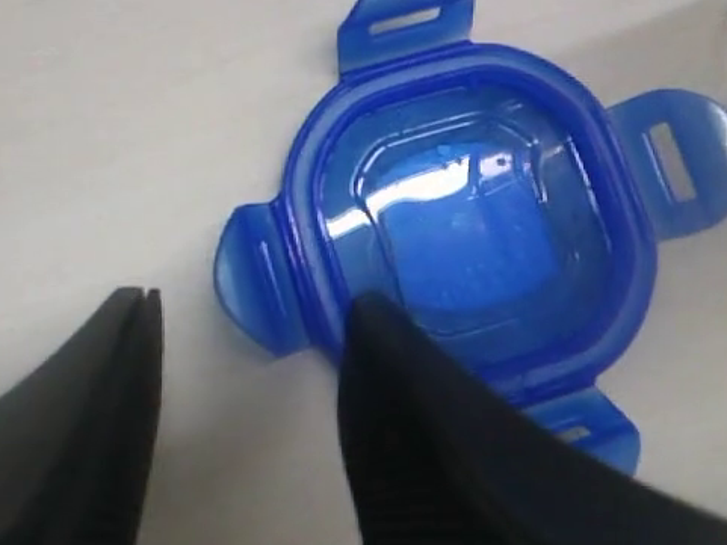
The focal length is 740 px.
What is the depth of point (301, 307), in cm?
16.6
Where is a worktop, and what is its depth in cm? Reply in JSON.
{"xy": [9, 32], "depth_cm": 18.8}
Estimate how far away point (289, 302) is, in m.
0.165
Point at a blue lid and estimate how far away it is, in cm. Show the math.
Position in the image: (469, 215)
Edge pixels: (298, 134), (655, 273)
Apparent size = √((655 - 298)² + (273 - 134)²) = 383 px
True size ≈ 8.7 cm
Depth = focal length · true size / apparent size = 740 · 8.7 / 383 = 16.8 cm
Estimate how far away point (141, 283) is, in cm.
17.7
